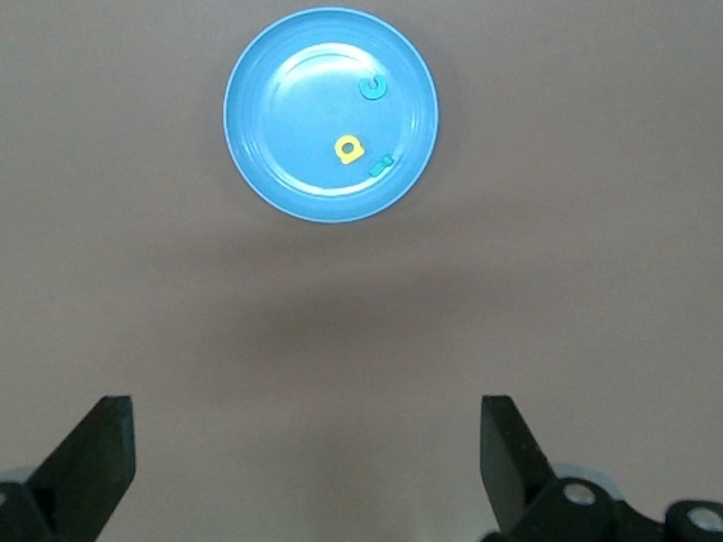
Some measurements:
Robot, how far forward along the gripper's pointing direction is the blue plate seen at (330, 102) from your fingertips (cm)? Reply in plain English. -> Projected onto the approach axis, the distance from the fingertips to the blue plate seen at (330, 102) comes to 40.4 centimeters.
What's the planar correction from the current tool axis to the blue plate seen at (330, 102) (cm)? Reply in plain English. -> The in-plane displacement from the gripper axis to the blue plate seen at (330, 102) amounts to 0.6 centimeters to the left and 10.6 centimeters up.
